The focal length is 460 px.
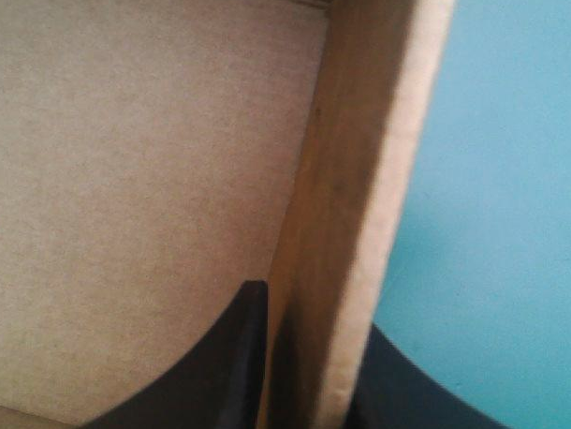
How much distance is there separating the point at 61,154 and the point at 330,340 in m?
0.13

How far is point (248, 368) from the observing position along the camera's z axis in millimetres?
86

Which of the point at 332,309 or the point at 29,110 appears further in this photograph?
the point at 29,110

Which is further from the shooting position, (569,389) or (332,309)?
(569,389)

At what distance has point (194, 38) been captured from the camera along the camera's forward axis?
0.488 feet

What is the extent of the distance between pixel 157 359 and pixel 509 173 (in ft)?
0.46

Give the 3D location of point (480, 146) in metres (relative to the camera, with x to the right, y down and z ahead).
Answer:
(0.067, -0.023, 0.159)

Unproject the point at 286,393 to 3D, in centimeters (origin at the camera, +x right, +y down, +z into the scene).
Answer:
(0.0, 3.6, 9.6)

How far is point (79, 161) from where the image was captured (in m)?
0.16

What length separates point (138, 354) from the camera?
0.555 ft

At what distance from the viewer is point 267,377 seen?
4.85 inches

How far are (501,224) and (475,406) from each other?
0.224 feet

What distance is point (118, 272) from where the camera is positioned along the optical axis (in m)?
0.17

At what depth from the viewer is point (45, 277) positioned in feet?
0.55

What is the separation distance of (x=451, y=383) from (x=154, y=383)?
0.438 ft

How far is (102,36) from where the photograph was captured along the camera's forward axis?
151 millimetres

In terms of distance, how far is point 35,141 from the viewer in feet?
0.52

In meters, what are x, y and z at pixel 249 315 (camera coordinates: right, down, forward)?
(-0.008, 0.021, 0.098)

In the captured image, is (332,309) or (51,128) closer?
(332,309)

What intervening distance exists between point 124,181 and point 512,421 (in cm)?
16.5

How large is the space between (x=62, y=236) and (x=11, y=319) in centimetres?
3.7
